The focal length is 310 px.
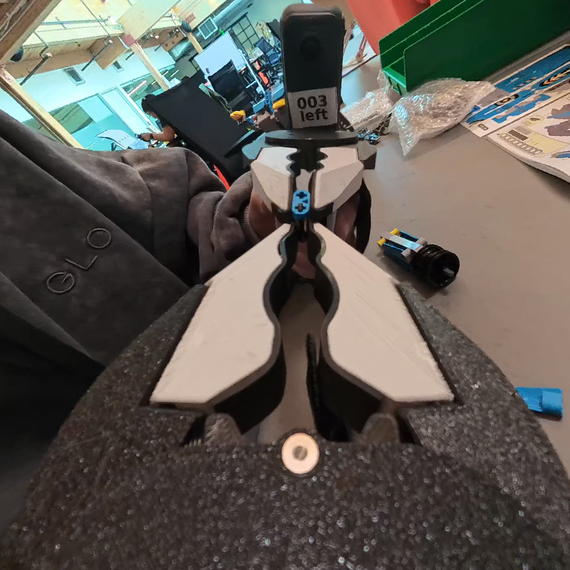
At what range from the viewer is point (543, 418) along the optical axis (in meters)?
0.165

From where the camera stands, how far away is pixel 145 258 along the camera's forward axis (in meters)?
0.367

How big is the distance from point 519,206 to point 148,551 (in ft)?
1.062

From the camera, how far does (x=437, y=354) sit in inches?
2.86

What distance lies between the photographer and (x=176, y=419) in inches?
2.55

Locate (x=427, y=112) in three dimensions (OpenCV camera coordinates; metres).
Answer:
(0.193, -0.235, 0.387)

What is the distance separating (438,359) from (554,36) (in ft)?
2.027

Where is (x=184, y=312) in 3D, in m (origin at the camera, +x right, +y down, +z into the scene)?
(-0.027, 0.007, 0.088)

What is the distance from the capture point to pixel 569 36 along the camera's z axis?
37.9cm

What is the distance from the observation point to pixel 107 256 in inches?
13.43

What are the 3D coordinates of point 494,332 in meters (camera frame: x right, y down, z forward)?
(0.142, 0.031, 0.205)

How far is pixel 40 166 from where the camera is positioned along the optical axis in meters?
0.318

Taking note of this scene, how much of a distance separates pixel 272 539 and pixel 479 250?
272 mm

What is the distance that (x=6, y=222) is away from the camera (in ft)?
0.941

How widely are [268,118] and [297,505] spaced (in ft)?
1.653

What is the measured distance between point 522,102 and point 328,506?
489mm

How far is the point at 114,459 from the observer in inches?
2.36
